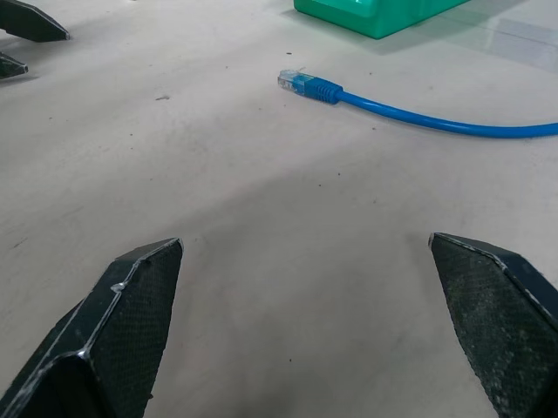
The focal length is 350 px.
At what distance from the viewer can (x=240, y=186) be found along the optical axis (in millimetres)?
143

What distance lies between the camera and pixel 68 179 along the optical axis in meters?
0.158

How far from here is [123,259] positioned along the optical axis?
7.6 cm

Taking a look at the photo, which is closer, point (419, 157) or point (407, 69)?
point (419, 157)

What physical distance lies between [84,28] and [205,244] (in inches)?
11.62

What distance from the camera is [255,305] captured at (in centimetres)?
10.6

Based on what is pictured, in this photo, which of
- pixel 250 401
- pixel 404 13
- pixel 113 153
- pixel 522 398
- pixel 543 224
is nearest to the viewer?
pixel 522 398

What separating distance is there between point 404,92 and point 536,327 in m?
0.146

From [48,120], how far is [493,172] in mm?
227

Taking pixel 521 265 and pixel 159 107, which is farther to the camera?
pixel 159 107

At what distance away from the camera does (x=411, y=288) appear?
4.11 inches

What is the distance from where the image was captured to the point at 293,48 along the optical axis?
231mm

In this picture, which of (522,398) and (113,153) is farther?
(113,153)

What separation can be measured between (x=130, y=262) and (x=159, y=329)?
0.057ft

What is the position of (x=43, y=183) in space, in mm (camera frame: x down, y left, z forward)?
(-13, 106, 158)

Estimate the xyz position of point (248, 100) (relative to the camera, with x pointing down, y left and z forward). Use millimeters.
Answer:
(-61, 14, 190)

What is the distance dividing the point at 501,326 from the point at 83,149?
0.185 m

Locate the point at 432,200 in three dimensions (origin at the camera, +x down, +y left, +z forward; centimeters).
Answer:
(-0.4, -5.8, 12.7)

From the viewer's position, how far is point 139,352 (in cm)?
7.0

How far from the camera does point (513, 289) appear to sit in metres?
0.066

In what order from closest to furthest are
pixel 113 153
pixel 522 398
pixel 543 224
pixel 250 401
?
pixel 522 398 < pixel 250 401 < pixel 543 224 < pixel 113 153

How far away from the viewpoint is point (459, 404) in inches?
3.24

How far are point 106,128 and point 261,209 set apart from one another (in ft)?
0.358
